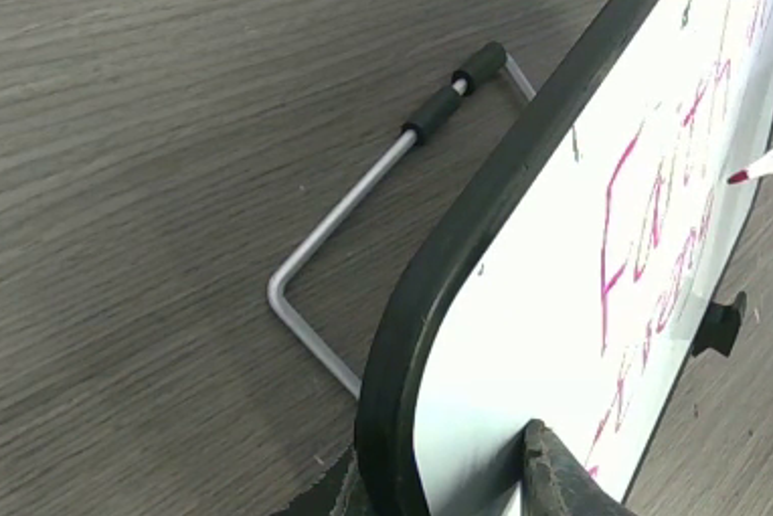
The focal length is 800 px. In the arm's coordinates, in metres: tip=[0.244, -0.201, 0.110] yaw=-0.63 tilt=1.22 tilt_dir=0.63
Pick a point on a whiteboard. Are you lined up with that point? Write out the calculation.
Whiteboard: at (555, 296)
Where the gripper would land if lowered straight down: (232, 472)
Gap right in the picture ~ 0.001 m
Gap up in the picture ~ 0.023 m
Picture right, in the arm's axes = (cos(yaw), sin(yaw)) = (cos(-0.63), sin(-0.63)) = (0.808, -0.589)
Picture up, in the arm's axes = (-sin(yaw), cos(yaw)) = (0.589, 0.808)
Move = gap right * picture right + gap up * picture up = 0.001 * (0.808, -0.589) + 0.023 * (0.589, 0.808) = (0.014, 0.018) m
Target = tip + move = (0.244, -0.201) + (0.014, 0.018) = (0.258, -0.183) m
Length of the move = sqrt(0.014**2 + 0.018**2) = 0.023 m
Lined up (within 0.02 m)? 0.023 >= 0.02, so no
